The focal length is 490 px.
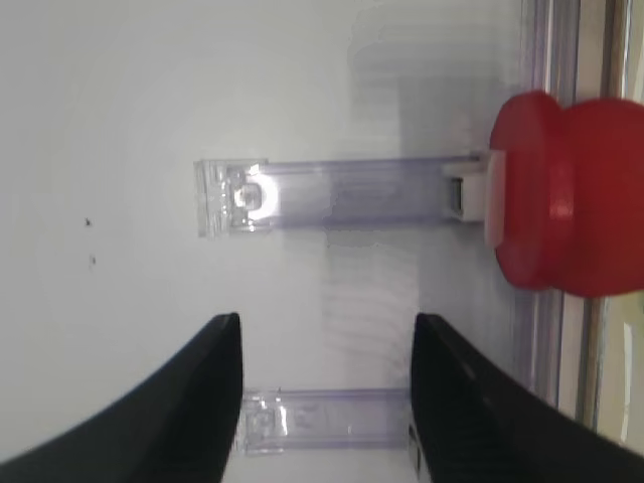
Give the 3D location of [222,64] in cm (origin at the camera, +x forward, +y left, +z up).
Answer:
(24.9, 5.0, 7.7)

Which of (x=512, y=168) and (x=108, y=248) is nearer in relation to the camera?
(x=512, y=168)

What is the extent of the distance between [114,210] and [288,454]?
0.17 metres

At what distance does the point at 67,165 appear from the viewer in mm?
260

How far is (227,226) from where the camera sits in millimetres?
262

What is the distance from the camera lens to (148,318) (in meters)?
0.27

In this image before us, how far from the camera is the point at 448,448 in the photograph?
0.09 metres

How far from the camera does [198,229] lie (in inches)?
10.35

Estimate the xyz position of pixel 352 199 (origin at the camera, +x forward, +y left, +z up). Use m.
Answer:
(0.258, -0.015, 0.010)

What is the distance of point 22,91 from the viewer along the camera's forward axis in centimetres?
25.5

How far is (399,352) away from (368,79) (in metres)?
0.15

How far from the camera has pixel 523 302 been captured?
266 millimetres

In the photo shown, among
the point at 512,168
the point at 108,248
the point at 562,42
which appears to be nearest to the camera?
the point at 512,168

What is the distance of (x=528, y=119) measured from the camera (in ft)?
0.62

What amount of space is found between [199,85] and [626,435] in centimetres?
29.8

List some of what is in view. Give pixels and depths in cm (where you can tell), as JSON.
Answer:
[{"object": "clear holder rack", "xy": [333, 192]}, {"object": "tomato slices", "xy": [569, 190], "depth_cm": 17.2}]

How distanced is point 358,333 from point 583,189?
0.438 ft

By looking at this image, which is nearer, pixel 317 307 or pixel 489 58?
pixel 489 58
